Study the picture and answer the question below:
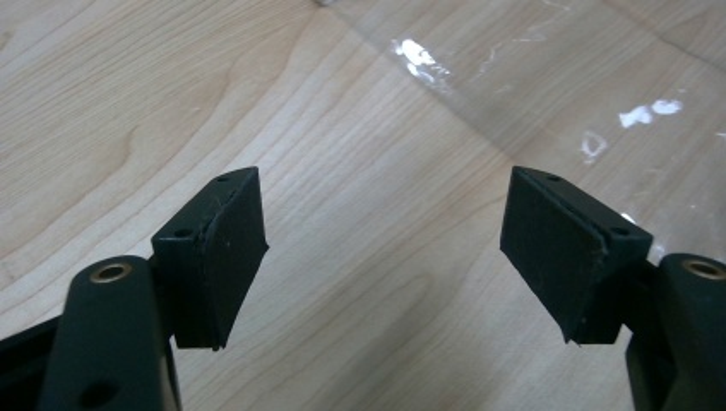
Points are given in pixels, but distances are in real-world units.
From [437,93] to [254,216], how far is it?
10.8cm

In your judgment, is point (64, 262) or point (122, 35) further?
point (122, 35)

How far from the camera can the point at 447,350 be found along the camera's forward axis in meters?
0.126

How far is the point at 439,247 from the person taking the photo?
0.461ft

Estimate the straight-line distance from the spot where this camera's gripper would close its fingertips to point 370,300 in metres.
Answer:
0.046

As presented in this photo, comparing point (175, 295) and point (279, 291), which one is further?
point (279, 291)

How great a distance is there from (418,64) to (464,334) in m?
0.121

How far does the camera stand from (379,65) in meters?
0.175

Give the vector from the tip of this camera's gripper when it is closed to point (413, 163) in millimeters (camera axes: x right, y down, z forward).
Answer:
(16, -13, 47)

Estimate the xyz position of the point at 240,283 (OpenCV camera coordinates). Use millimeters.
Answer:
(-29, 18, 88)

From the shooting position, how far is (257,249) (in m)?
0.100

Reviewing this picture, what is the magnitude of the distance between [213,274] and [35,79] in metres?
0.176

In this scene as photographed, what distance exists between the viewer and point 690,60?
174mm

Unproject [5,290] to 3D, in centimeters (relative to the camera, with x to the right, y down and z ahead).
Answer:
(-13.1, 3.1, 13.6)

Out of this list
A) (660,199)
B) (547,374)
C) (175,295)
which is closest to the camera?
(175,295)

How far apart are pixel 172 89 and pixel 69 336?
5.70 inches

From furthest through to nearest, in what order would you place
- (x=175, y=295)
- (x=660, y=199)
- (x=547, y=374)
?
(x=660, y=199) > (x=547, y=374) > (x=175, y=295)

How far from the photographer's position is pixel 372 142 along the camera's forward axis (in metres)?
0.158

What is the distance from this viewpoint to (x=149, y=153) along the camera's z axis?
0.516ft

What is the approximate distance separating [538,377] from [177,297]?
0.114 meters

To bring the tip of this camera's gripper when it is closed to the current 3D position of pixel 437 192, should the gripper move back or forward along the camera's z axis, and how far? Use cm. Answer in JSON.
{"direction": "forward", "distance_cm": 4.1}

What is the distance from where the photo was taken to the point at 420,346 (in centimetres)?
12.7

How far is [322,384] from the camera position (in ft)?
0.403

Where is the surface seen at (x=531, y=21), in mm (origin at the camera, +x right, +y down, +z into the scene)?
(84, -92, 185)

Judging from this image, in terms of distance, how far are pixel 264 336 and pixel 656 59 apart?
0.213 m

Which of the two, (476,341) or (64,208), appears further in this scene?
(64,208)

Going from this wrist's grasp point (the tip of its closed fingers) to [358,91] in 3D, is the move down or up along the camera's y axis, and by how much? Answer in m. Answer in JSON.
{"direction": "up", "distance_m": 0.047}
